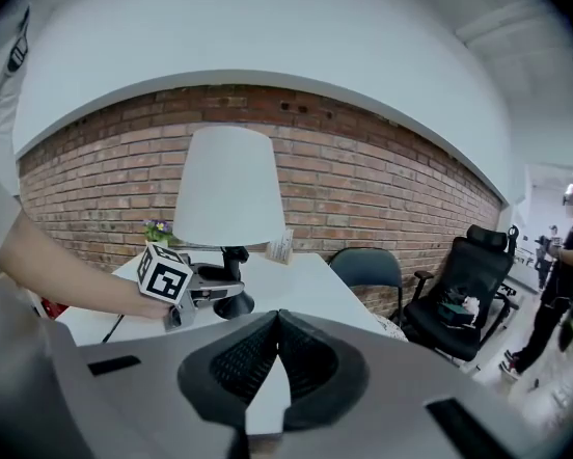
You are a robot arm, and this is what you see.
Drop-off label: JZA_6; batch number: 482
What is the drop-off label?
The drop-off label is JZA_6.
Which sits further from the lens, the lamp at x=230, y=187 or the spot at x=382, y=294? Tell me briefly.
Looks like the spot at x=382, y=294.
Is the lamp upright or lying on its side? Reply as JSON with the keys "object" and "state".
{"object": "lamp", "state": "upright"}
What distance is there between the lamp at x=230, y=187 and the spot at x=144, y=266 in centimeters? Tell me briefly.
Straight line: 18.2 cm.
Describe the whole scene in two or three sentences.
A white table with a lamp on it stands in front of a red brick wall, and an arm reaches in from the left beside a cube with black and white markers. Two dark chairs are to the right of the table. At the far right, part of a person in dark trousers can be seen.
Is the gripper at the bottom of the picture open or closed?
The gripper looks closed, with its two dark fingers meeting at the tips.
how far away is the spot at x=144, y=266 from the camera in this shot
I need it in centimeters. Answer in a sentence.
I'd say 18.7 cm.
